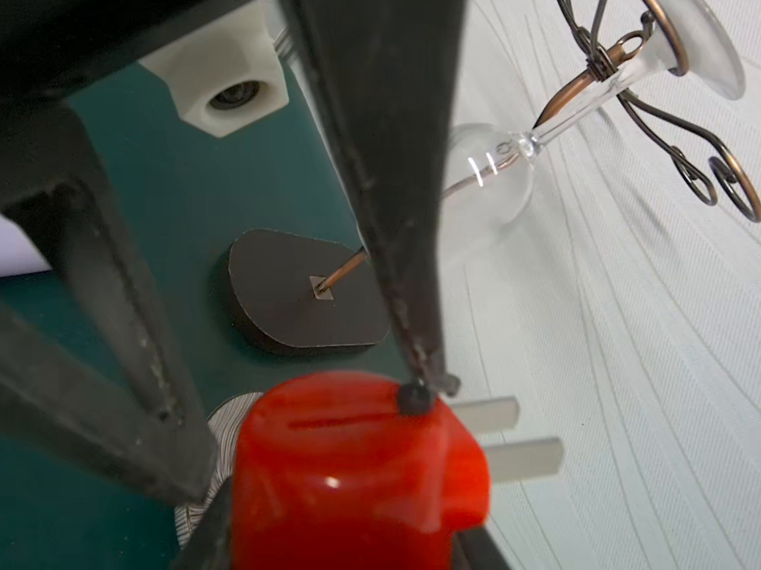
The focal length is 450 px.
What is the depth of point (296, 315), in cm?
44.0
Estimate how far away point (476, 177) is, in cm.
23.8
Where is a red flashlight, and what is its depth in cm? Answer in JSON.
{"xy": [334, 464], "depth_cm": 6.9}
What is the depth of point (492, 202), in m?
0.242
